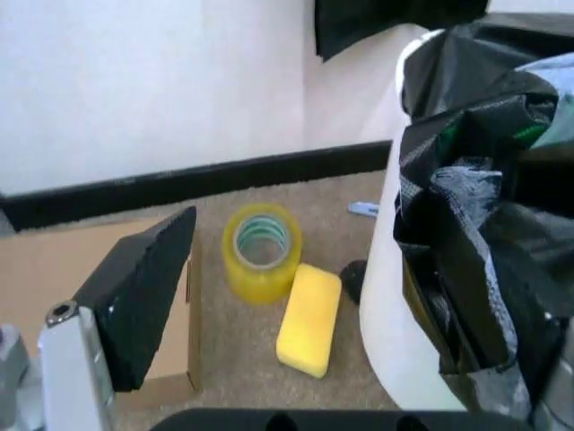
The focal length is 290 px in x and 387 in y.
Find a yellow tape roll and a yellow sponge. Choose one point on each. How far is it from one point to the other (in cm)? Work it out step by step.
Yellow tape roll: at (260, 282), depth ~ 41.1 cm
Yellow sponge: at (308, 327), depth ~ 38.7 cm
Offset in the image plane ~ 7.7 cm
Depth offset = 41.1 - 38.7 = 2.4 cm
Total distance = sqrt(offset in the image plane**2 + depth offset**2) = sqrt(7.7**2 + 2.4**2) = 8.1 cm
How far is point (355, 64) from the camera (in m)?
0.482
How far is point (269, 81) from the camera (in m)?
0.462
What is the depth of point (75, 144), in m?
0.445
